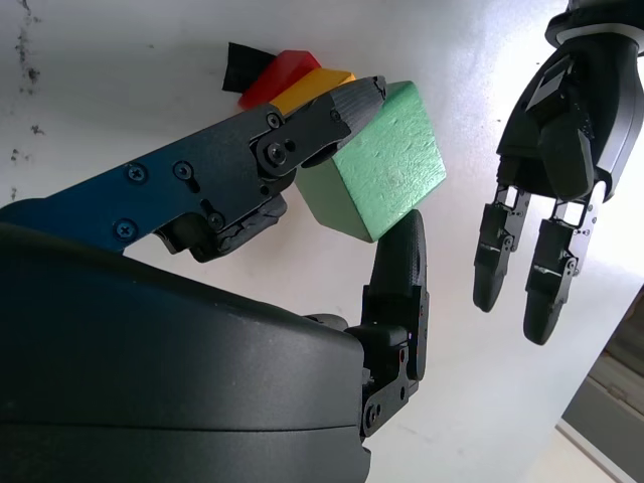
What's the distance from my viewpoint to point (x=476, y=125)? Answer: roughly 36.1 cm
I want the depth gap: how far behind point (x=452, y=187) is point (x=445, y=415)? Answer: roughly 16.3 cm
How far is point (x=476, y=125) located from point (x=520, y=426)? Answer: roughly 54.5 cm
Please report the distance between the lens and point (x=509, y=441). Answer: roughly 66.7 cm
Point (x=238, y=387) and point (x=520, y=426): which one is nearer to the camera? Answer: point (x=238, y=387)
How far does the camera sit from point (x=449, y=363)? Answer: roughly 50.0 cm
Could you tell me how far apart point (x=445, y=415) and point (x=509, y=441) really are? Answer: roughly 21.6 cm
